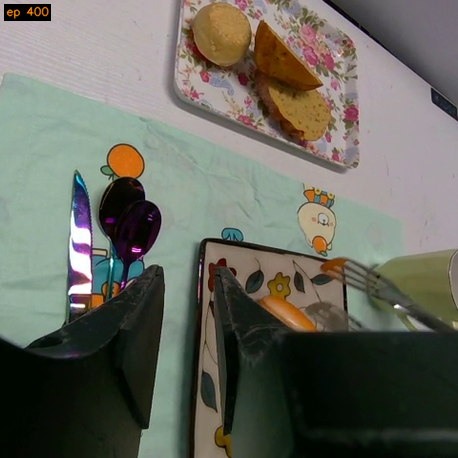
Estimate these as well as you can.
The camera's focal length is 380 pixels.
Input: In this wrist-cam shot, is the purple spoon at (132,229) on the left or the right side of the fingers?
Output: left
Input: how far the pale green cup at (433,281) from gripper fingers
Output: 39.0 cm
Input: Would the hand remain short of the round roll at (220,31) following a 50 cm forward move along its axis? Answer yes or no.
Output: no
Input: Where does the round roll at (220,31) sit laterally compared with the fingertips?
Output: right by 2.2 cm
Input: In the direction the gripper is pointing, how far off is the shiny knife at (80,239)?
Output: 10.8 cm
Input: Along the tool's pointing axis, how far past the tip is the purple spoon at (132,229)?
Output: 11.8 cm
